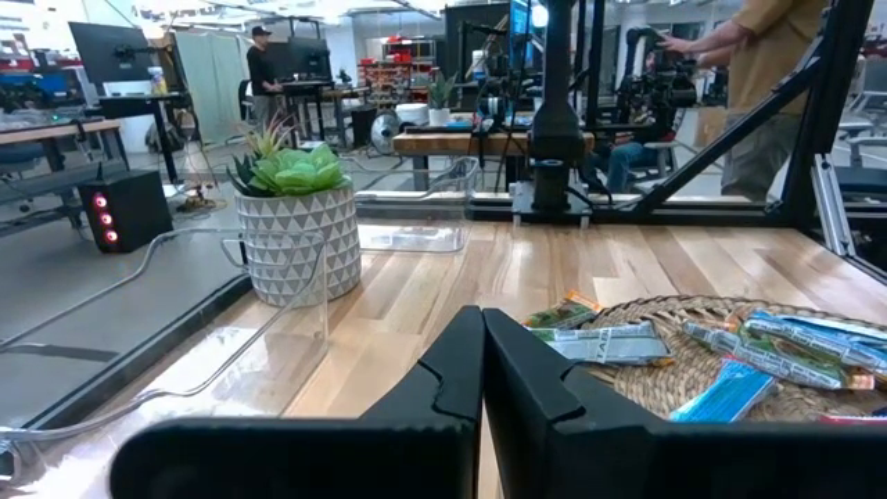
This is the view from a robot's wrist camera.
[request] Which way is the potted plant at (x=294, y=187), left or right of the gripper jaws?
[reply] Left.
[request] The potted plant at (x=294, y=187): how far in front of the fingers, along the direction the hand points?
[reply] 14.3 in.
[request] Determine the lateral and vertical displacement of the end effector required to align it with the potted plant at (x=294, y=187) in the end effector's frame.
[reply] Left: 6.7 in, down: 1.5 in.
